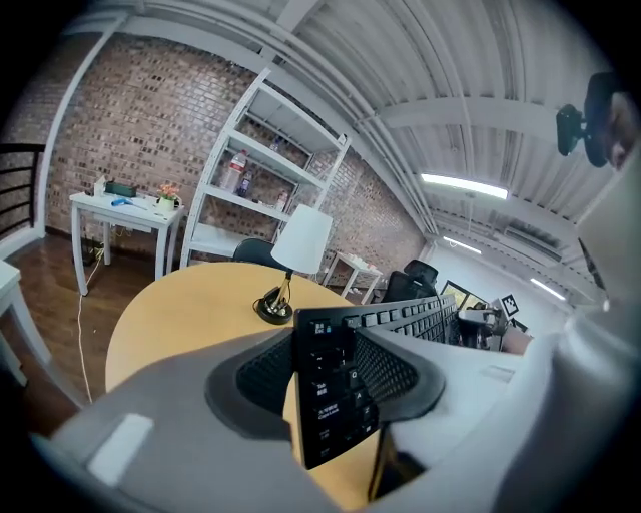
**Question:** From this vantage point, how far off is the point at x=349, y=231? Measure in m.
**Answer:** 2.71 meters

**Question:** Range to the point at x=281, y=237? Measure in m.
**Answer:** 0.43 meters

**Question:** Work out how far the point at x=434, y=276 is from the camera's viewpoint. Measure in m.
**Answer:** 1.28 meters

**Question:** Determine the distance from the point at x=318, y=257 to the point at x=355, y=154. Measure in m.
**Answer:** 2.34 meters

